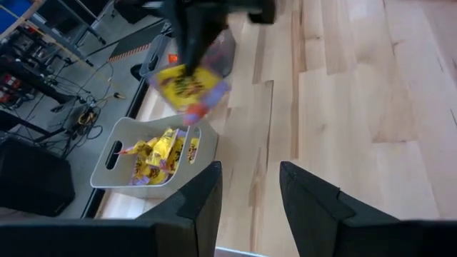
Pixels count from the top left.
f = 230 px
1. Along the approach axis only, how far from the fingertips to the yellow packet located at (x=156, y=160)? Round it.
25 cm
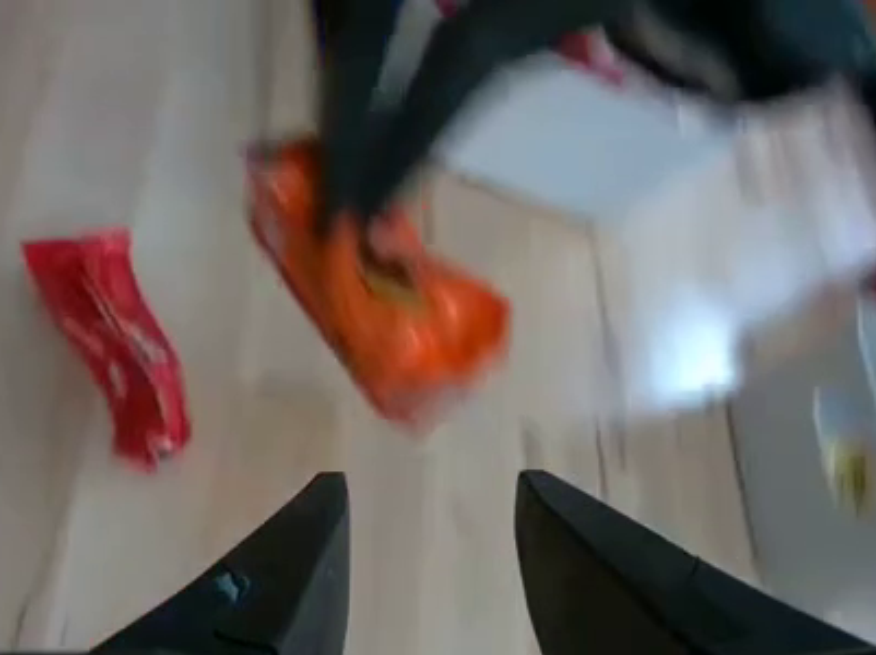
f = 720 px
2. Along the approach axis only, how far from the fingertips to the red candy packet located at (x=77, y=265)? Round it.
14 cm
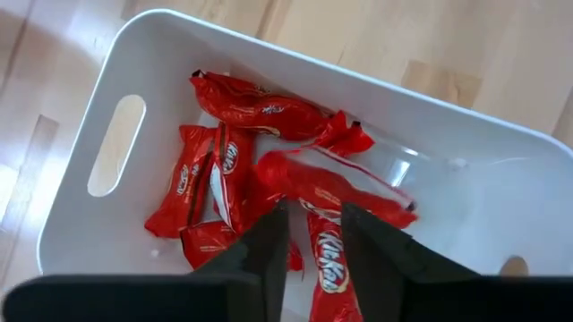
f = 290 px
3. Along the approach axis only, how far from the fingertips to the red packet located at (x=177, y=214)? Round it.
7 cm
